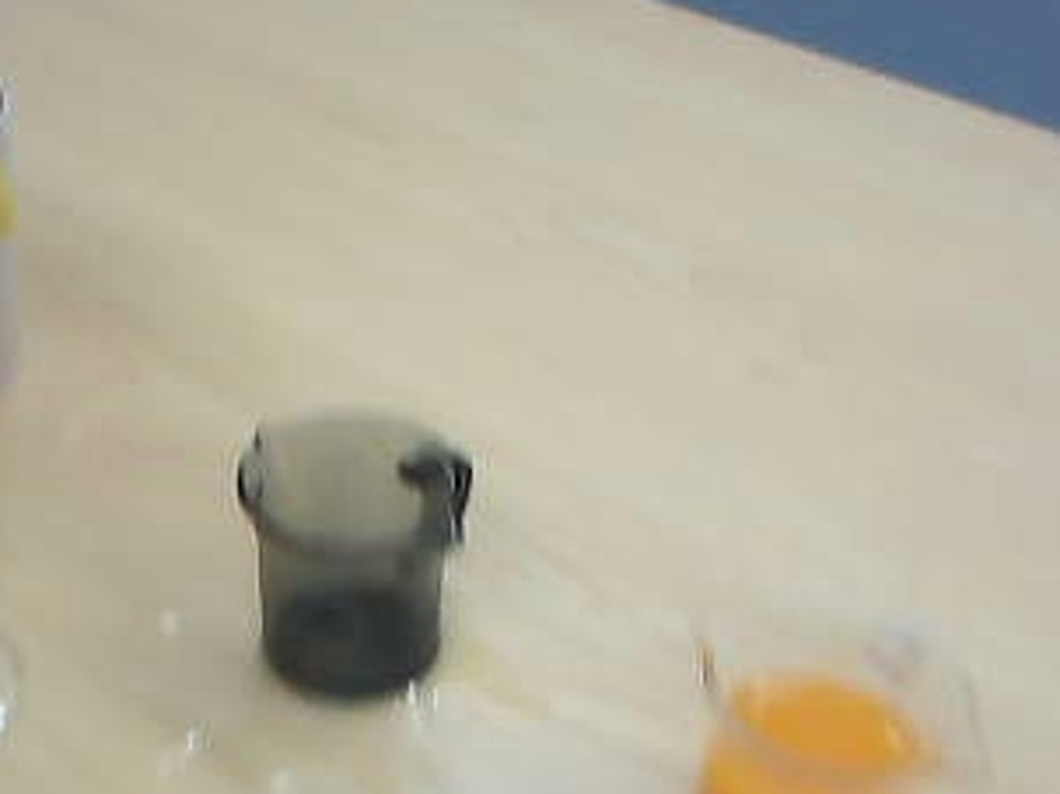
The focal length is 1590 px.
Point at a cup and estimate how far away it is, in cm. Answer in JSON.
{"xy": [358, 494], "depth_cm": 43.7}
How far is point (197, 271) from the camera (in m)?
0.598
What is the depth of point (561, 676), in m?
0.449
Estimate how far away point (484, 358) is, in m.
0.559
